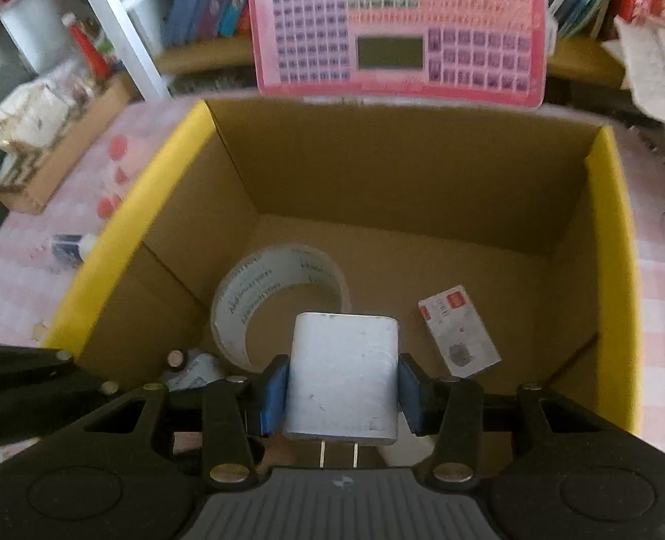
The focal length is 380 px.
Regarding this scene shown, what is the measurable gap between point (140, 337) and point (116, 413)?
14.8 cm

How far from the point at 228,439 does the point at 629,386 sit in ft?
0.374

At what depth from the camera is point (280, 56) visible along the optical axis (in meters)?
0.375

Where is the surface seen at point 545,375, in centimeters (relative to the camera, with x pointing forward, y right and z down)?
(18.7, 12.1, 6.0)

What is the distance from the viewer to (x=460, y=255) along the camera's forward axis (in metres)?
0.252

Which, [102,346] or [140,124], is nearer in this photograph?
[102,346]

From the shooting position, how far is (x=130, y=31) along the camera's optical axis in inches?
15.69

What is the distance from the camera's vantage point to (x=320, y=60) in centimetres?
36.6

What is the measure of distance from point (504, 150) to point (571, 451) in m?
0.161

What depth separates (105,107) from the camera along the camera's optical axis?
48.3 cm

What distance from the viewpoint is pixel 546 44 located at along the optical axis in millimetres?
276

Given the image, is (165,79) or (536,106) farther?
(165,79)

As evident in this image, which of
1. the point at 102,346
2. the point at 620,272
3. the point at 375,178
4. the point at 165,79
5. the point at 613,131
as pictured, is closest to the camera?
the point at 620,272

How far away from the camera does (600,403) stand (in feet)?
0.332

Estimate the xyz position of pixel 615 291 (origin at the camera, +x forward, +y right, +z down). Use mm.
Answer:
(112, 104, 8)

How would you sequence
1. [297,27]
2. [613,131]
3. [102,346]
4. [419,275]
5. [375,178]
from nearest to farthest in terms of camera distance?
[102,346] → [375,178] → [419,275] → [613,131] → [297,27]

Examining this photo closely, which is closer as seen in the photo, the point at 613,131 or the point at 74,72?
the point at 613,131

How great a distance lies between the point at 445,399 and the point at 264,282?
17.6 centimetres

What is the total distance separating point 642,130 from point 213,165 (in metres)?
0.415

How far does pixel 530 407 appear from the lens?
0.246 ft

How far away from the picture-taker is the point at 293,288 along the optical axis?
262mm

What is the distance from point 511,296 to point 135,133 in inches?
19.50

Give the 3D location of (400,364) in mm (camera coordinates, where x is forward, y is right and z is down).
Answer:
(128, 24, 33)
